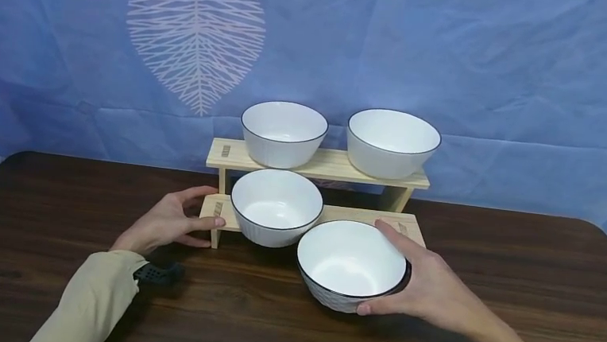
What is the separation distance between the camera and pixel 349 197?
650mm

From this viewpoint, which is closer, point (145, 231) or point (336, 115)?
point (145, 231)

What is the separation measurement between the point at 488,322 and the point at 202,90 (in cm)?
43.4

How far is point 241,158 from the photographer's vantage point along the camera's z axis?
1.706ft

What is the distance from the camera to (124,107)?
53.5 centimetres

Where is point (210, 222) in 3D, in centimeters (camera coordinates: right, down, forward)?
(-11.8, 7.3, 47.1)

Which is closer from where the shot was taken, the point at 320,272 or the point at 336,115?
the point at 320,272

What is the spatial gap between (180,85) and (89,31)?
12.9cm

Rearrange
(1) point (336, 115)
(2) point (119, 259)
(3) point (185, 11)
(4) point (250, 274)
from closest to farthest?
(2) point (119, 259) → (3) point (185, 11) → (4) point (250, 274) → (1) point (336, 115)

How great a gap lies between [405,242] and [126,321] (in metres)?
0.33

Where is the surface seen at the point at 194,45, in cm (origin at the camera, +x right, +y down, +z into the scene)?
(-13.6, -17.3, 46.3)

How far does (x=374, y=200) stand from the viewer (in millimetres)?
632

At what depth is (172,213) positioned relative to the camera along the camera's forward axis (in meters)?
0.45

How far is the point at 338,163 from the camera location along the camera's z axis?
1.753ft

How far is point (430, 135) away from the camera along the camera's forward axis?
0.51 m

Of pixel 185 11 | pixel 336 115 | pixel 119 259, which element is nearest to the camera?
pixel 119 259

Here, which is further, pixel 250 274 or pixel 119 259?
pixel 250 274

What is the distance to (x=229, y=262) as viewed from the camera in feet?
1.64

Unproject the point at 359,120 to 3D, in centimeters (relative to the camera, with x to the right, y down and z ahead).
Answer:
(7.1, -7.2, 51.4)

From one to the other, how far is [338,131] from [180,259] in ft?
1.00

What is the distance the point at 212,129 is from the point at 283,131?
0.366ft

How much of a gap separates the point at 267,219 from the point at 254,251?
7.1 cm

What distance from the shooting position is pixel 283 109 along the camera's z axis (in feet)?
2.04
